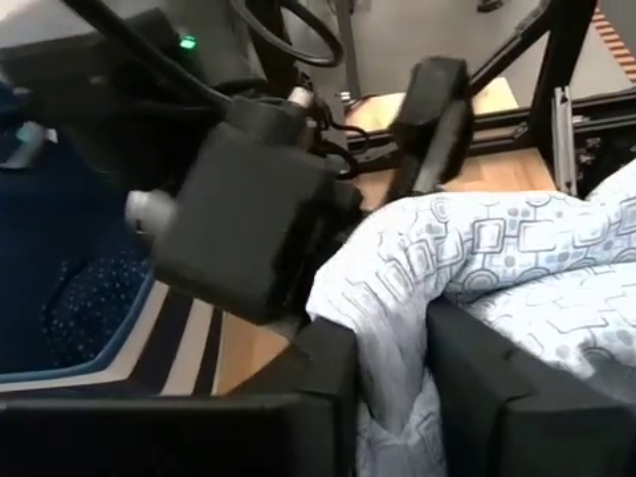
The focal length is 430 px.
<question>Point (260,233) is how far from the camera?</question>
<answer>Depth: 15.0 cm.</answer>
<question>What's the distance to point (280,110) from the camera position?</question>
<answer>15.6 cm from the camera.</answer>
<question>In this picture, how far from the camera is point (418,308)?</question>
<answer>Close to 9.2 cm.</answer>
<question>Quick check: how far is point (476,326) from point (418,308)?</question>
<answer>I get 1.5 cm.</answer>
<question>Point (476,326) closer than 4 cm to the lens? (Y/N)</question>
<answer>N</answer>
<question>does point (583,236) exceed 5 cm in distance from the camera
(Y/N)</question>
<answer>Y</answer>
